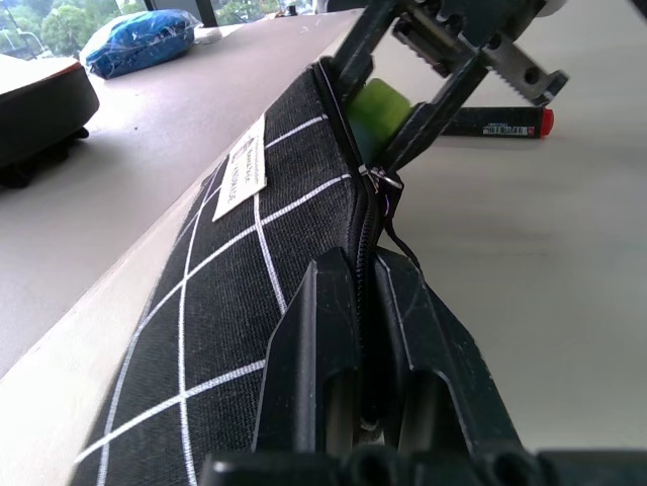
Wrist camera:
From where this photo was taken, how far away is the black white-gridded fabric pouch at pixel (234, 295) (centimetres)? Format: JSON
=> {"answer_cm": 11.6}
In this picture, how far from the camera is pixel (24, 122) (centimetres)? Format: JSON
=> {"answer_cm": 30.0}
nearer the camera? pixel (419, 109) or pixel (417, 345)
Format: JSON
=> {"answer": "pixel (417, 345)"}
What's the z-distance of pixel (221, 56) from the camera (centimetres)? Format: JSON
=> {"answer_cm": 56.5}
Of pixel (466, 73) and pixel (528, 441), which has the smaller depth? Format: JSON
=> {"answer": "pixel (528, 441)"}
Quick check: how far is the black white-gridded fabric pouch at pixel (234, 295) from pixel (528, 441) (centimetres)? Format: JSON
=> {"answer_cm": 10.1}
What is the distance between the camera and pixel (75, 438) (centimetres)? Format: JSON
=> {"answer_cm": 14.9}
